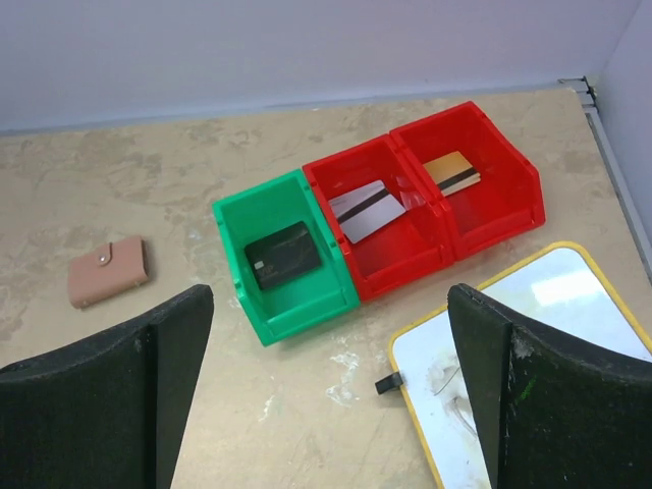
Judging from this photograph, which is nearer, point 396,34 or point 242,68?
point 396,34

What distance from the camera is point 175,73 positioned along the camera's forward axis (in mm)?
652

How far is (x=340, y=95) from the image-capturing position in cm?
67.7

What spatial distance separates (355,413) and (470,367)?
1.082ft

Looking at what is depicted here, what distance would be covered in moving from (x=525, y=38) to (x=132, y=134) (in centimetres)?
65.1

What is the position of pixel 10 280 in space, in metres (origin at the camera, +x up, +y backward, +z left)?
(-0.045, -0.577, 0.471)

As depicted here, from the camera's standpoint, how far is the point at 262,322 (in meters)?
0.437

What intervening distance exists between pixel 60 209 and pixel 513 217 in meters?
0.669

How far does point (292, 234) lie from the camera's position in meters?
0.536

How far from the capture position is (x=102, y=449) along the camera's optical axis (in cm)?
7.9

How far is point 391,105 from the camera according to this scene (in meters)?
0.643

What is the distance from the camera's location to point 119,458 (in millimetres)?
85

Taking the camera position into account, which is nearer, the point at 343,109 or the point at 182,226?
the point at 182,226

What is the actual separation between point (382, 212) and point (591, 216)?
263 mm

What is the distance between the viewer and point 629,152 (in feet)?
1.773

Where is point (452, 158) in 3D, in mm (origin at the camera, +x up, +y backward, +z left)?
(130, -565, -170)

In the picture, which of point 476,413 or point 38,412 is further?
point 476,413
